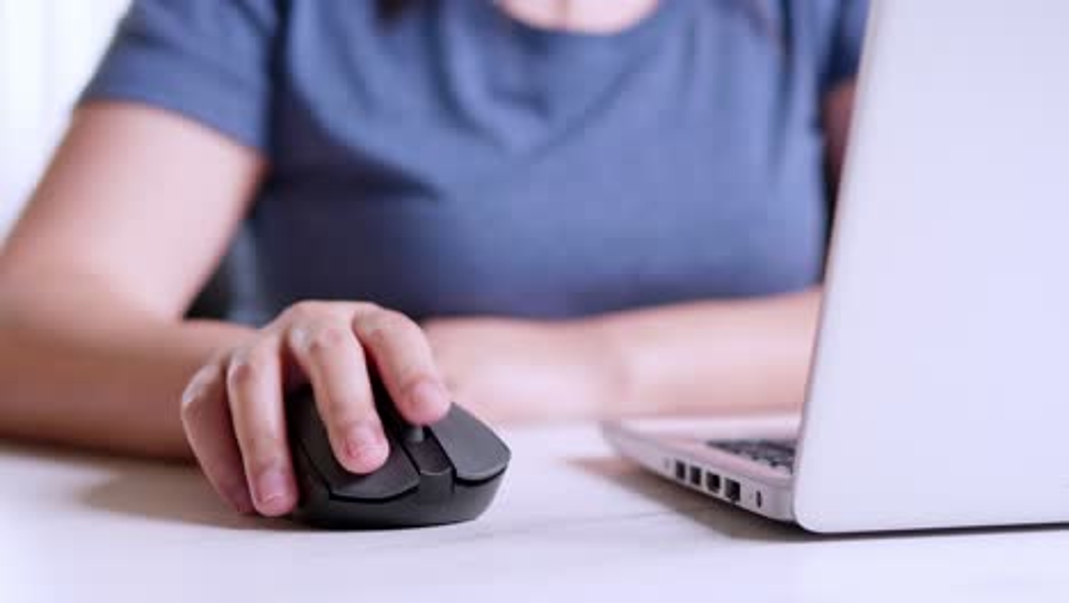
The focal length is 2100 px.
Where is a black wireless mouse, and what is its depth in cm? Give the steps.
Pixel: (407, 473)
Edges: (295, 469), (503, 471)
Apparent size = √((503 − 295)² + (471 − 469)²) = 208 px
Real size ≈ 6.8 cm
Depth = focal length × real size ÷ apparent size = 2100 × 6.8 ÷ 208 = 68.7 cm
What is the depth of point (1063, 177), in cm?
62.8
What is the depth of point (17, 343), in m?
0.906
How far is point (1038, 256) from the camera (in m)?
0.632
